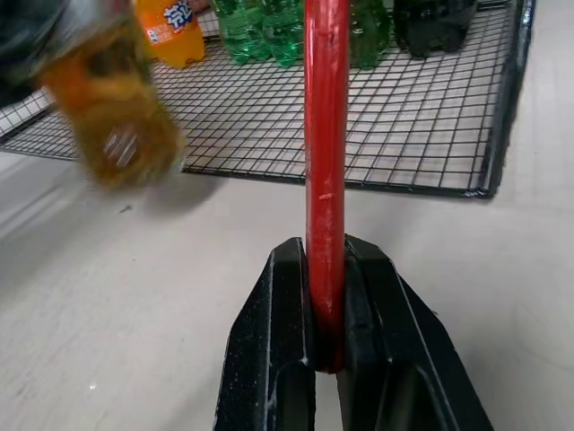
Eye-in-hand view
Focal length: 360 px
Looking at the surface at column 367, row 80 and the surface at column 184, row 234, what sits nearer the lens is the surface at column 184, row 234.
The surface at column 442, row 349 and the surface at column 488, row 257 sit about 10.5 centimeters from each other.
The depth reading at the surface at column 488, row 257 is 14.7 centimeters.
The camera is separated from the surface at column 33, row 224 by 26.8 centimeters.
